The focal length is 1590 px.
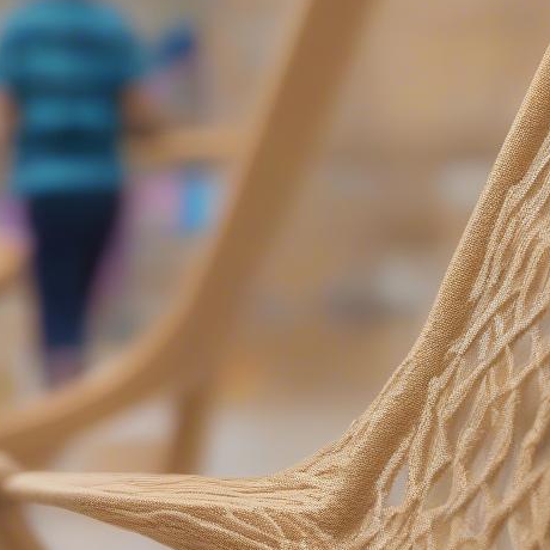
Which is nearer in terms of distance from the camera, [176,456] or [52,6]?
[176,456]

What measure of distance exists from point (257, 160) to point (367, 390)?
87cm

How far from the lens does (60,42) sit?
7.23 feet

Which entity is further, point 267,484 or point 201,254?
point 201,254

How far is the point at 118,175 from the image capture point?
2.17m

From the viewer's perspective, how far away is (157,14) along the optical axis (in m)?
5.37

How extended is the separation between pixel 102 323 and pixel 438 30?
1305mm

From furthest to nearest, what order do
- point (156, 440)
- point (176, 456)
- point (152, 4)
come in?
point (152, 4)
point (156, 440)
point (176, 456)

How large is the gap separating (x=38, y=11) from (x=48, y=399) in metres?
0.65

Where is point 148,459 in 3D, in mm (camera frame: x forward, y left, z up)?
(1864, 148, -217)

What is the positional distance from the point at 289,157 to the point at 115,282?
1.13m

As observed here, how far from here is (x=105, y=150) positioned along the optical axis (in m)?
2.16

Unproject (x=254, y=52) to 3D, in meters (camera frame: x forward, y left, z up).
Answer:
(4.03, 0.05, 0.56)

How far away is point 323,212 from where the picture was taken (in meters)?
3.64

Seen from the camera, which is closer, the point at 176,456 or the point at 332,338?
the point at 176,456

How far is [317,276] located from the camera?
3.58 m

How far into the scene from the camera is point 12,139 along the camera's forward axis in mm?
2263

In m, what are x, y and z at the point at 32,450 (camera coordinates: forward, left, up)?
(1.79, 0.27, -0.20)

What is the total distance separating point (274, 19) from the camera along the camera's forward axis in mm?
3951

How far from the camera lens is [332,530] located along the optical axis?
0.63 m

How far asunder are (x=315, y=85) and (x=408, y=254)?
189cm

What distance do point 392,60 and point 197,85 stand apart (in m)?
0.72

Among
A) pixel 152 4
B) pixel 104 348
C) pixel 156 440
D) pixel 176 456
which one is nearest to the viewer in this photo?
pixel 176 456
